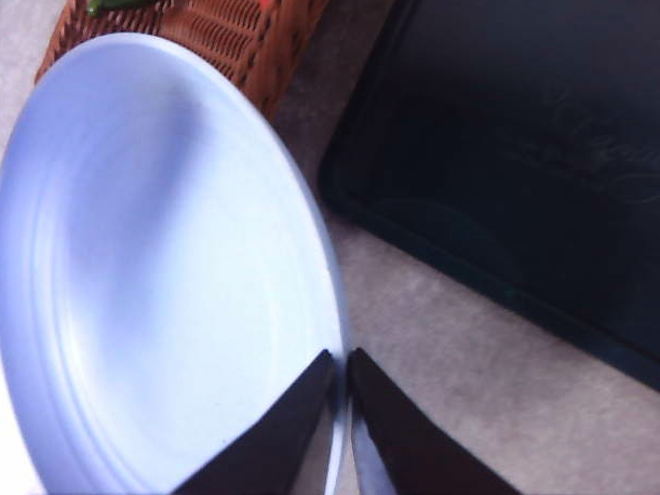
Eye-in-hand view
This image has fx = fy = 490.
Of the surface at (299, 235) and the surface at (358, 253), the more remote from the camera is the surface at (358, 253).
Between the surface at (231, 194) and the surface at (83, 344), the one that lies farther from the camera is the surface at (83, 344).
Measured in 3D, the distance from the surface at (299, 235) to the surface at (358, 253) is 14 cm.
The estimated depth of the surface at (183, 209) from the camera is 16 cm.
The vector from the surface at (231, 194) to the surface at (83, 344) has a length of 10 cm.
